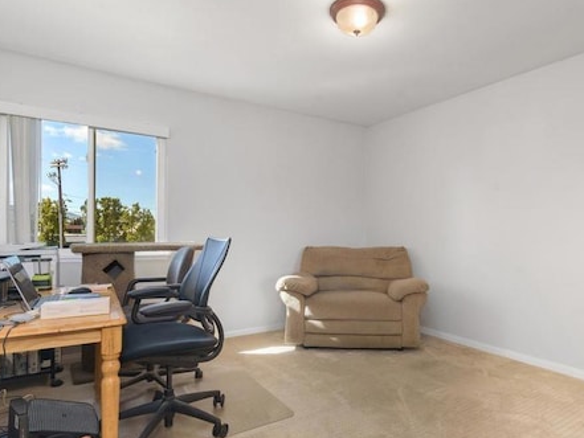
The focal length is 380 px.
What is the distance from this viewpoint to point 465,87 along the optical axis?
350 centimetres

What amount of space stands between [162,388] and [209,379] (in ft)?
1.12

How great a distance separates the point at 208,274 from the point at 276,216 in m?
2.20

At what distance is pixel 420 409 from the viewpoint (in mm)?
2214

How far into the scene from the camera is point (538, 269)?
293 cm

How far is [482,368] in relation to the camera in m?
2.85

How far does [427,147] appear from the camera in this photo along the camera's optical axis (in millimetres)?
4064

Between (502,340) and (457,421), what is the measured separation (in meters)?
1.47

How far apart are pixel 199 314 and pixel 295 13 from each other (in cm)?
191

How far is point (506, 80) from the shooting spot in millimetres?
3250

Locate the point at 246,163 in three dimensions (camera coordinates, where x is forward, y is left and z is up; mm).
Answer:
(4202, 452, 585)

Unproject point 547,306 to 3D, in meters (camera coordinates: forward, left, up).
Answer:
(2.84, -2.09, -0.71)

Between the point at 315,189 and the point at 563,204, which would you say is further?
the point at 315,189

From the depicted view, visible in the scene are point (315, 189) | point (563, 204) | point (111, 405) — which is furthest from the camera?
point (315, 189)

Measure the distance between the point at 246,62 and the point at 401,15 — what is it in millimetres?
1338

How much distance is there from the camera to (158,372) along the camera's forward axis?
2792mm

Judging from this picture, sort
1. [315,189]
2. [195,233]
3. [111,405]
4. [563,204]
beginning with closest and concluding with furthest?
[111,405]
[563,204]
[195,233]
[315,189]

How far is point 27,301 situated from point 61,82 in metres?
2.24

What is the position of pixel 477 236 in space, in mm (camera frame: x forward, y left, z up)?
(3476, -1798, -166)

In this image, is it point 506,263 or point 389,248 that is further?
point 389,248

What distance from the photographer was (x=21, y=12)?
2.72m

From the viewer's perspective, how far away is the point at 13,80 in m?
3.30

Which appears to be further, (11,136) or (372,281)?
(372,281)
